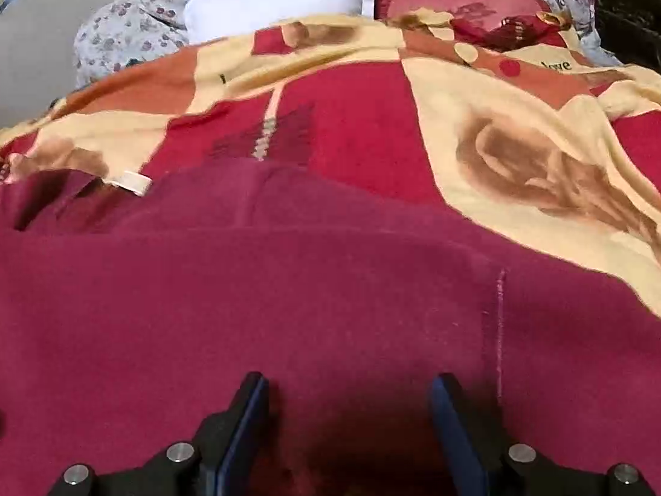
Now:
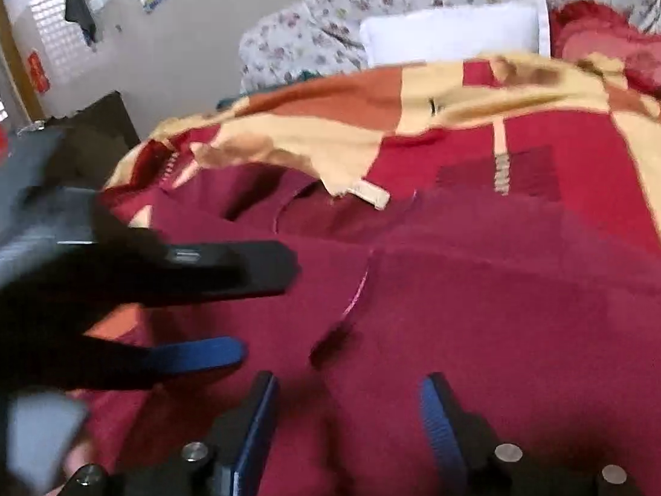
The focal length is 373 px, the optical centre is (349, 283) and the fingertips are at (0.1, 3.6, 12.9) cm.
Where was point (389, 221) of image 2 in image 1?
[137, 208]
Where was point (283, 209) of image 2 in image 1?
[61, 212]
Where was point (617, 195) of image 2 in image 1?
[389, 141]
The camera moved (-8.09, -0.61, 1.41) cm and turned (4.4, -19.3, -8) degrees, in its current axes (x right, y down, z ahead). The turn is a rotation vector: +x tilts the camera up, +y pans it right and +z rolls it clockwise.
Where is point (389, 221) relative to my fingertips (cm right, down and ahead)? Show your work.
Match in image 1: (137, 208)
Lens distortion: too large to triangulate
Depth by eye ~ 23.8 cm
Right of the camera = (x - centre x) * depth / focal length = (389 - 349) * 23.8 / 373 = 2.6 cm
Down from the camera = (y - centre y) * depth / focal length = (221 - 283) * 23.8 / 373 = -4.0 cm
From the fingertips = (right, down, depth) - fingertips = (2.6, -4.0, 23.8) - (0.1, 3.6, 12.9) = (2.5, -7.6, 10.9) cm
Is that point where the fingertips would close? no
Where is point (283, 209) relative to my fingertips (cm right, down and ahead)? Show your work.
Match in image 1: (61, 212)
Lens distortion: too large to triangulate
Depth by eye ~ 27.6 cm
Right of the camera ~ -5.0 cm
Down from the camera ~ -5.6 cm
From the fingertips = (right, down, depth) - fingertips = (-5.0, -5.6, 27.6) - (0.1, 3.6, 12.9) = (-5.1, -9.2, 14.7) cm
Is that point where the fingertips would close? no
